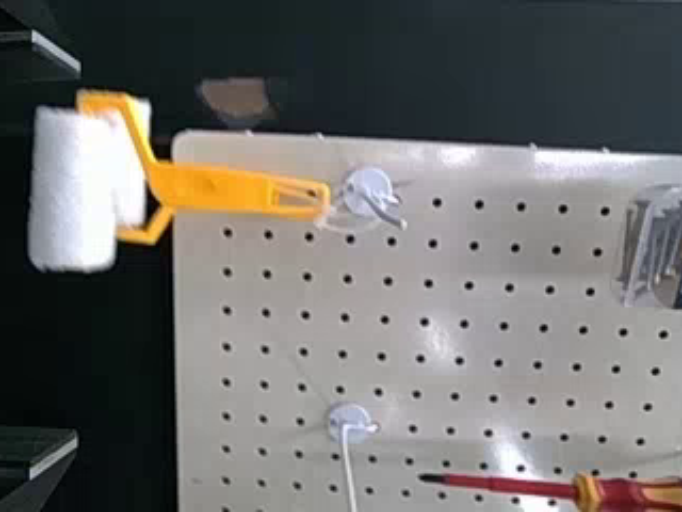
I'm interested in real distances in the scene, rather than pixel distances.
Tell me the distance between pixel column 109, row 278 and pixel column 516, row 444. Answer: 34.2 centimeters
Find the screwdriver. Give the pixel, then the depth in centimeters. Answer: column 599, row 489, 30.1 centimeters
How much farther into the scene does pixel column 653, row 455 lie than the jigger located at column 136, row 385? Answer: jigger not visible
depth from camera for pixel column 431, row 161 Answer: 32.1 centimeters
